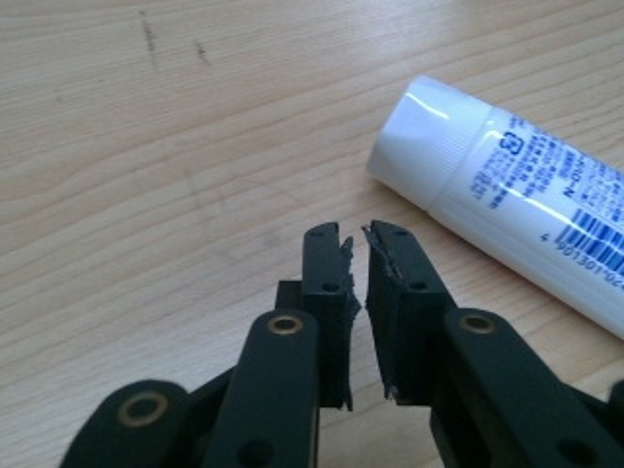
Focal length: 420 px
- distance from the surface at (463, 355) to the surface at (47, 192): 15.8 centimetres
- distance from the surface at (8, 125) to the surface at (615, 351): 23.8 centimetres
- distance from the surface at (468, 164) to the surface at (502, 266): 4.3 centimetres
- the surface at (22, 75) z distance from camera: 18.6 centimetres
